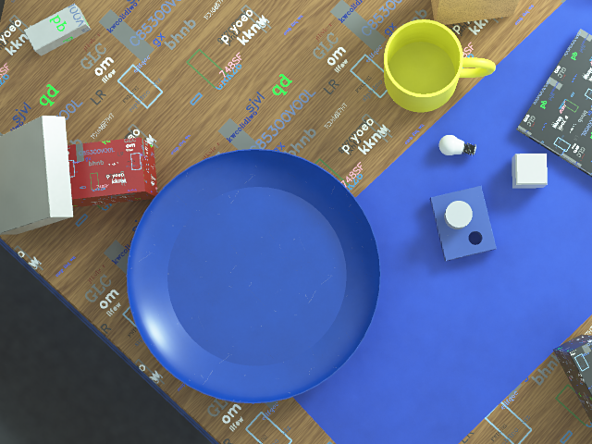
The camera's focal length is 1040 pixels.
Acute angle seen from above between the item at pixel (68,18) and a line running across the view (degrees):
28
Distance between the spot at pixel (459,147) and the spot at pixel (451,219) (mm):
84
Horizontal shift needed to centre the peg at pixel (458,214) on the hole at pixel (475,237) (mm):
30
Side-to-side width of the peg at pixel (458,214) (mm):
28
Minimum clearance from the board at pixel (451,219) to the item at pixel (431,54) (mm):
94
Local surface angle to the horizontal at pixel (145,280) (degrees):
34
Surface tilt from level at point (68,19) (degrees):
0
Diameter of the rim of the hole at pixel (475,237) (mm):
15
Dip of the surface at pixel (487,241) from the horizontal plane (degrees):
0
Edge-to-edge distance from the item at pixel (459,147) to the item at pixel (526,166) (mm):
41
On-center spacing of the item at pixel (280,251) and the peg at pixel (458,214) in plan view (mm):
223
